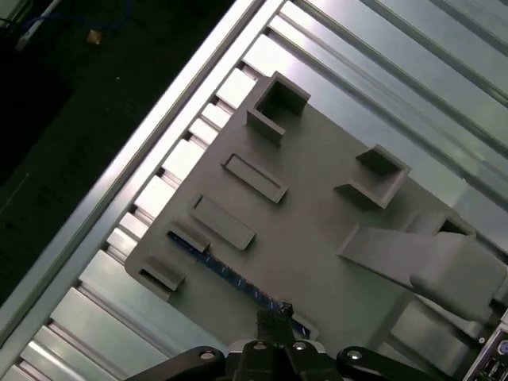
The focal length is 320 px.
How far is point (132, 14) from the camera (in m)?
1.10
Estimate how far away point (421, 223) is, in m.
0.25
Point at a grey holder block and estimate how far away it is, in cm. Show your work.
Pixel: (378, 174)
Endpoints: (357, 204), (390, 154)
Span in pixels = √((390 - 357)² + (204 - 154)²) = 60 px
Actual span ≈ 4.7 cm
Depth = focal length × actual span / span in pixels = 320 × 4.7 / 60 = 25.1 cm
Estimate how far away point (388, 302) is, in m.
0.27
